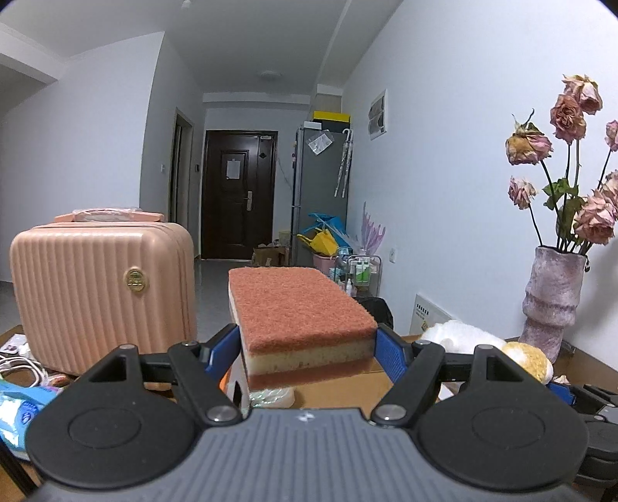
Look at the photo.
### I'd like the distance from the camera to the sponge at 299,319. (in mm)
Roughly 141 mm.

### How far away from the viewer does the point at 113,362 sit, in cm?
7.8 cm from the camera.

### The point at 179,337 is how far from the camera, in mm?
Depth: 349 mm.

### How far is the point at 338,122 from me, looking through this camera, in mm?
Roughly 2818 mm.

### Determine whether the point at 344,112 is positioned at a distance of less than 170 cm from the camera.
No

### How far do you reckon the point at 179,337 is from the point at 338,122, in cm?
About 295.4 cm.

